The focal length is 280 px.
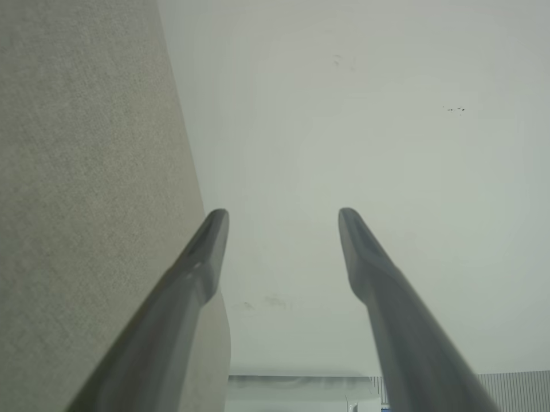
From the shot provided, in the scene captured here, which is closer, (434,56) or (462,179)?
(434,56)

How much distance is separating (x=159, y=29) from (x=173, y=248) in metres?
0.251

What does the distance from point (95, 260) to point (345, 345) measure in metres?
1.052

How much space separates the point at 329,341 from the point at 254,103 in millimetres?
908

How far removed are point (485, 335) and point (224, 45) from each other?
1.288 m

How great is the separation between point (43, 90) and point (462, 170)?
0.744 meters

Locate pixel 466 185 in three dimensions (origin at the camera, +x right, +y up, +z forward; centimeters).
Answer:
(46.9, 5.1, 65.4)

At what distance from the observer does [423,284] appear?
2.831ft

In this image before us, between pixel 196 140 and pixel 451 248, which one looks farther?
pixel 451 248

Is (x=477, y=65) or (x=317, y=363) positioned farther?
(x=317, y=363)

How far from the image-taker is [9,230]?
0.145 m

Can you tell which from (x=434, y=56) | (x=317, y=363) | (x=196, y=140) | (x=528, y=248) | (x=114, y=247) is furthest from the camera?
(x=317, y=363)

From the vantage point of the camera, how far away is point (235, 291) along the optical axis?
0.903 meters

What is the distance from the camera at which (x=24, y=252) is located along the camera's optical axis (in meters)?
0.154

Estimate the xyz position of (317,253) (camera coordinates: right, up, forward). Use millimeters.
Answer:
(119, -137, 804)

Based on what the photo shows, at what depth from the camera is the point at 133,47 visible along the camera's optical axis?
0.841ft

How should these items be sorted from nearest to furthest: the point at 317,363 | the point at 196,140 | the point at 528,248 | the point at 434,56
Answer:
the point at 434,56
the point at 196,140
the point at 528,248
the point at 317,363

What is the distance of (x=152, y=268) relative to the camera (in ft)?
0.926

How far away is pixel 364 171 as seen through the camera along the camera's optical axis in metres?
0.646

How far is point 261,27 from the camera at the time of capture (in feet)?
1.589

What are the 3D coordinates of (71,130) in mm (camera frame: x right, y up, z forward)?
(-130, 48, 182)

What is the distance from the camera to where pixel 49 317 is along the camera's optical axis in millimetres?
170

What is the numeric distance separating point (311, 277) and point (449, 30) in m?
0.700
